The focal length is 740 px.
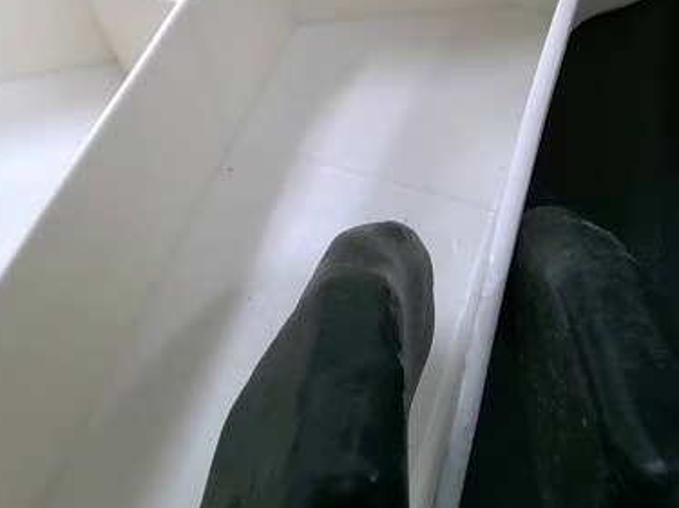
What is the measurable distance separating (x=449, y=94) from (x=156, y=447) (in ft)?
0.306

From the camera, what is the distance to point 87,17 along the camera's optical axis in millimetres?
166

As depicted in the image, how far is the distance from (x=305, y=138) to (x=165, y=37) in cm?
4.1

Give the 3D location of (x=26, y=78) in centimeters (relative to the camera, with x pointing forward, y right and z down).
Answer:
(17.7, -7.4, -4.2)

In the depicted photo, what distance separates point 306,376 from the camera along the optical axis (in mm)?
64

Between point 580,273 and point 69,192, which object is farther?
point 69,192

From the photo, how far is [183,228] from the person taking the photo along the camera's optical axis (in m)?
0.147

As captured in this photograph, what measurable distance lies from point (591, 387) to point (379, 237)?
31mm

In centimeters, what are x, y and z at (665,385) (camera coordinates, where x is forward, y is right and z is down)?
(5.8, 2.6, 1.1)

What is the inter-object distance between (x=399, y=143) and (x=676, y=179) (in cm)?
5.9

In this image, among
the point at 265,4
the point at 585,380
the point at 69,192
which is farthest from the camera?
the point at 265,4

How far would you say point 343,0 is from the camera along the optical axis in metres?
0.171

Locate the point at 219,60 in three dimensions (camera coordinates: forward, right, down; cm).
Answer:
(14.7, -2.4, -3.9)

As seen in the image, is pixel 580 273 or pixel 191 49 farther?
pixel 191 49

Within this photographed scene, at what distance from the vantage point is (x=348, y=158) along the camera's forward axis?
155 millimetres

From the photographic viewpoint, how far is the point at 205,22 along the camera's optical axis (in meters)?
0.138

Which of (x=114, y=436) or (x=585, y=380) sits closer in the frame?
(x=585, y=380)

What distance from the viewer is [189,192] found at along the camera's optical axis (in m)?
0.147

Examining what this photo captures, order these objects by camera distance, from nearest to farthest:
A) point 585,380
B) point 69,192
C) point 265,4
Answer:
point 585,380
point 69,192
point 265,4

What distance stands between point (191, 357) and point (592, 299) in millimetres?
85

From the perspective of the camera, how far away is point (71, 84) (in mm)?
175

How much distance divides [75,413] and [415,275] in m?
0.072

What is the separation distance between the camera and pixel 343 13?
0.570 feet
